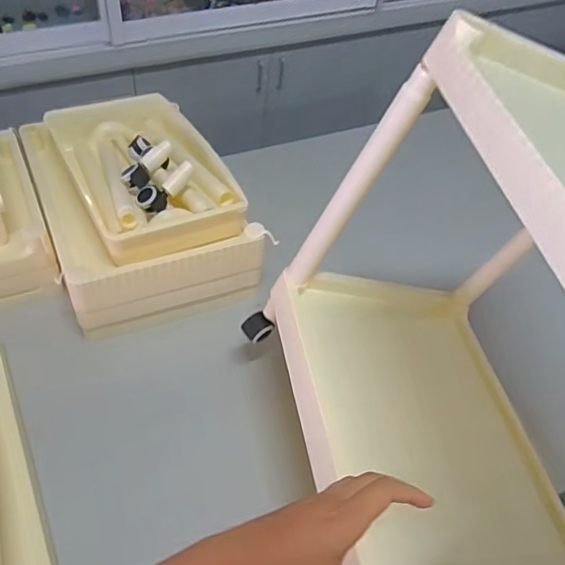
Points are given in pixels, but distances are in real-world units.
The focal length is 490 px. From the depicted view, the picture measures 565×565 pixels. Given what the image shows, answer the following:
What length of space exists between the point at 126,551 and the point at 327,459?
0.440 m

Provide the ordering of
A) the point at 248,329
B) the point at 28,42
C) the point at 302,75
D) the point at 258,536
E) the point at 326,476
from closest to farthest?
1. the point at 258,536
2. the point at 326,476
3. the point at 248,329
4. the point at 28,42
5. the point at 302,75

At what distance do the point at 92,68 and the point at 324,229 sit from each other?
119.5 cm

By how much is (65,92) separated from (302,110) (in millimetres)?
787

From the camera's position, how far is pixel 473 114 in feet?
1.493

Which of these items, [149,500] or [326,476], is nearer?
[326,476]

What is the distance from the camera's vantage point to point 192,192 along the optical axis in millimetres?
865

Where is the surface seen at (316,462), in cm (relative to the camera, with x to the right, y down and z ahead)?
(3.8, 20.5, 53.7)

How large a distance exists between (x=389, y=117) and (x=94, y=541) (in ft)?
2.363

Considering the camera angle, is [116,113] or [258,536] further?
[116,113]

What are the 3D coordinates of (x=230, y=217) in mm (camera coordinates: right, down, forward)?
(-89, -98, 830)

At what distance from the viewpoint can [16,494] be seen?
1.879ft

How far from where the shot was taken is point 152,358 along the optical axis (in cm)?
84.4

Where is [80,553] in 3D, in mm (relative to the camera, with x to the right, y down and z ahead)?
(-317, 424, 684)

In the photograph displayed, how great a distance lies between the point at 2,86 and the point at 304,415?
131.3 cm

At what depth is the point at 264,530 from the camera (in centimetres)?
32.0

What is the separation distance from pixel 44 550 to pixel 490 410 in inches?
24.49

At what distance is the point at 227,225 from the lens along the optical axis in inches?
32.87

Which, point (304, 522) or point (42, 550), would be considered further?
point (42, 550)

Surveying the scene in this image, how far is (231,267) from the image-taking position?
828 mm

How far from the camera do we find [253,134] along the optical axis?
1.847 m

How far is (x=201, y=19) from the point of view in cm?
166.4

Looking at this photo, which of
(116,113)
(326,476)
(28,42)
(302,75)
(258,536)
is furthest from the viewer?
(302,75)
